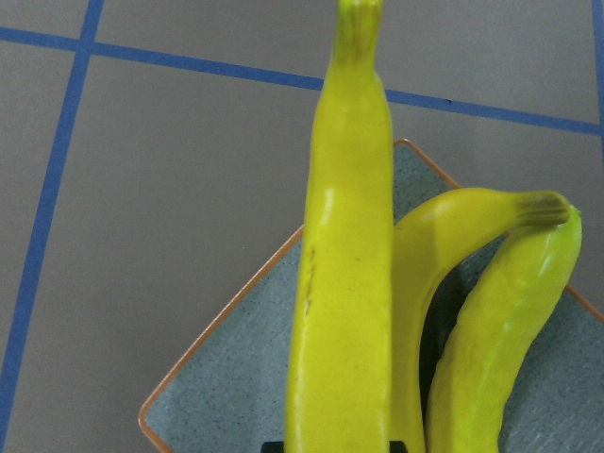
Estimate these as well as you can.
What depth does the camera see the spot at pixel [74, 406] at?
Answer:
26.4 cm.
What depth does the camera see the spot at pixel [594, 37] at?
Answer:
37.4 cm.
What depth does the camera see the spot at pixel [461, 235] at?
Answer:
22.3 cm.
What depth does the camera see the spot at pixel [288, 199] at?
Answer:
30.8 cm.
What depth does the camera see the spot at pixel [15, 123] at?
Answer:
29.5 cm.
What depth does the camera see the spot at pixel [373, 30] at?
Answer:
17.2 cm.
